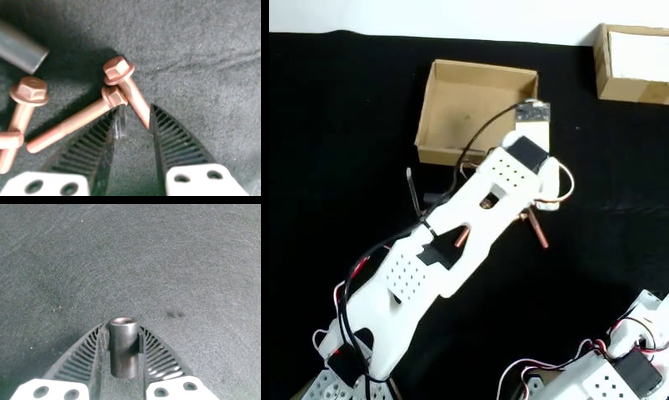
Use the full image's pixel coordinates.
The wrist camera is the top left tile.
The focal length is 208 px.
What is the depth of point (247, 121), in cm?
19.2
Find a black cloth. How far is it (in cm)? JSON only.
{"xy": [229, 44], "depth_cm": 15.8}
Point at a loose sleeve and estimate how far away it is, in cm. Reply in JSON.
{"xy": [20, 51], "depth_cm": 11.9}
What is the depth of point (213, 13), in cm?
14.6
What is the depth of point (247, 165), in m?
0.214
